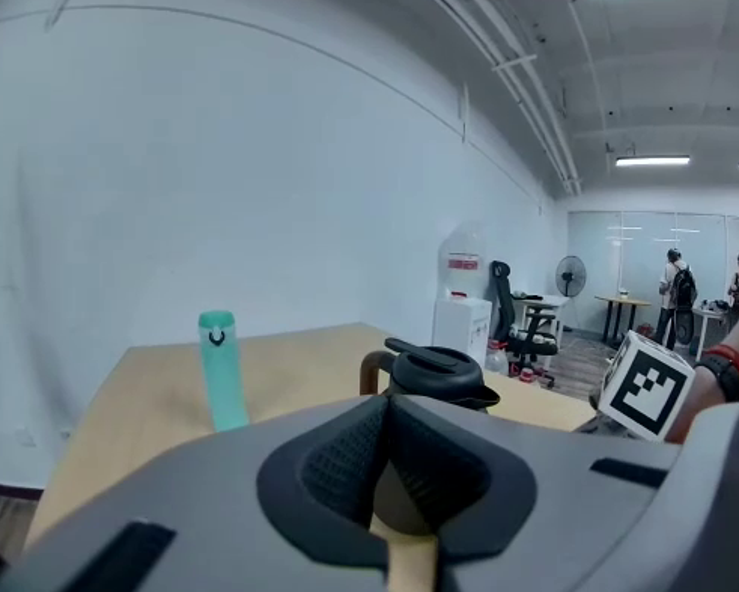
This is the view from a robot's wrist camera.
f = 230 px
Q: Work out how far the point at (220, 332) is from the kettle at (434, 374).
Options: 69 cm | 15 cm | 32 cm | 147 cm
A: 32 cm
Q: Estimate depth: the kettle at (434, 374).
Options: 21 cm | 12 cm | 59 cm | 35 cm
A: 21 cm
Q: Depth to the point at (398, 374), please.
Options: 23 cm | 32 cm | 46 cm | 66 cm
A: 23 cm
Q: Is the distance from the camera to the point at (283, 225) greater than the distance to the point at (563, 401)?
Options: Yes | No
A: Yes
